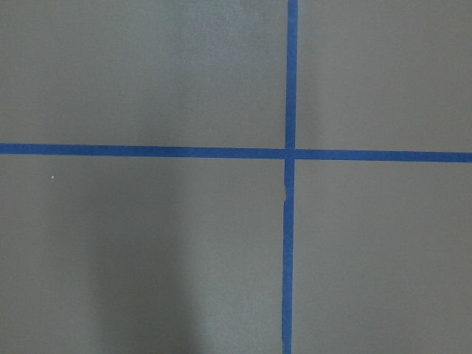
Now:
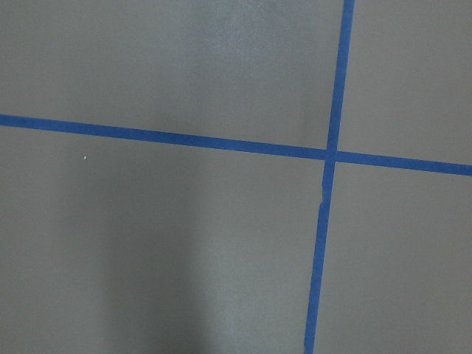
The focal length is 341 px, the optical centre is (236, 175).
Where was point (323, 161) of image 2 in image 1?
[283, 160]
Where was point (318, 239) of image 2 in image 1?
[286, 235]
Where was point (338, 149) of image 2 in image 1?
[296, 147]
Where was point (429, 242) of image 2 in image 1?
[392, 228]
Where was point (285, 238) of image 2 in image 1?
[254, 237]
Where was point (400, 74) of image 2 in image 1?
[348, 72]
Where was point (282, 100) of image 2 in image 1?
[238, 106]
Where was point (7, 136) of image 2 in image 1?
out of view
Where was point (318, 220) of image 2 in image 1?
[285, 217]
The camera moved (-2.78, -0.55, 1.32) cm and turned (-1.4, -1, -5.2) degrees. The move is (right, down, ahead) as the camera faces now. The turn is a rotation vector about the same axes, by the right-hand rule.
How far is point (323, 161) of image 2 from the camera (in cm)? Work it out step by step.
In image 1: (283, 160)
Lens distortion: small
With the camera's turn undone = (283, 160) rotated by (1.4, 1, 5.2) degrees = (291, 156)
Disparity in x = 291 - 323 = -32 px
Pixels from centre = 291 - 236 = 55 px
Depth = (focal length * move right - pixels from centre * move ahead) / disparity = (341 * (-2.78) - 55 * 1.32) / (-32) = (-947.98 - 72.6) / (-32) = -1020.58 / (-32) = 31.9 cm
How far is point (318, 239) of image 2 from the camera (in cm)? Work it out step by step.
In image 1: (286, 235)
Lens distortion: small
With the camera's turn undone = (286, 235) rotated by (1.4, 1, 5.2) degrees = (287, 231)
Disparity in x = 287 - 318 = -31 px
Pixels from centre = 287 - 236 = 51 px
Depth = (focal length * move right - pixels from centre * move ahead) / disparity = (341 * (-2.78) - 51 * 1.32) / (-31) = (-947.98 - 67.32) / (-31) = -1015.3 / (-31) = 32.8 cm
